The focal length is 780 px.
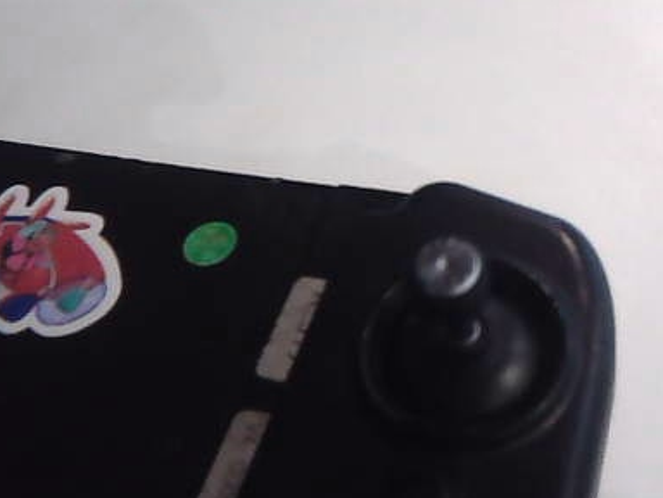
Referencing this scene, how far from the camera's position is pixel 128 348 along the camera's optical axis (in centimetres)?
13.7

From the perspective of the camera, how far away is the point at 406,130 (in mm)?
193

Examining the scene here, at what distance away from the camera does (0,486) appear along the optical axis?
0.129 meters

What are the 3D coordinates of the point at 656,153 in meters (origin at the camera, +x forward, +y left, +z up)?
(0.170, -0.072, 0.021)

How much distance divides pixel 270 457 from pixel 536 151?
0.100 metres

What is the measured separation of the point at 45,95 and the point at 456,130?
0.391 ft

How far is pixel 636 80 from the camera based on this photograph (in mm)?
184

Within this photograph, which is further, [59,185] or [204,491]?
[59,185]

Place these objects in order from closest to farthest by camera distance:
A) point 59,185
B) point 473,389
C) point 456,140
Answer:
1. point 473,389
2. point 59,185
3. point 456,140

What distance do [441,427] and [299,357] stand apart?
30 millimetres

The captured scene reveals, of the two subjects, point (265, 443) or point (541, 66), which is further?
point (541, 66)

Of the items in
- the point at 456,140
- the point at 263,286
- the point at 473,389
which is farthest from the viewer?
the point at 456,140

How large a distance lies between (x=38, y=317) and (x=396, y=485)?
77 mm

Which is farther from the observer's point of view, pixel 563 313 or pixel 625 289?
pixel 625 289

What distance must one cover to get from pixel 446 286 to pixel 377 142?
0.101 metres

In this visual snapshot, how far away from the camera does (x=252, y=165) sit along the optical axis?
7.82 inches

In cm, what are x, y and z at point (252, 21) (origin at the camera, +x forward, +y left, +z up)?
(23.2, 2.2, 6.5)

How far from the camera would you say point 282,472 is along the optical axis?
0.113 m

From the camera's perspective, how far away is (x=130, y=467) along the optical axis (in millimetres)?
124

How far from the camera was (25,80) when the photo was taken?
239 mm

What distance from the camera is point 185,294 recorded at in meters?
0.141

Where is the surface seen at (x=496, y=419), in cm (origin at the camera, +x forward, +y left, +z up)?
(10.2, -2.2, -2.3)

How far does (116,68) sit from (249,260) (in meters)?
0.114
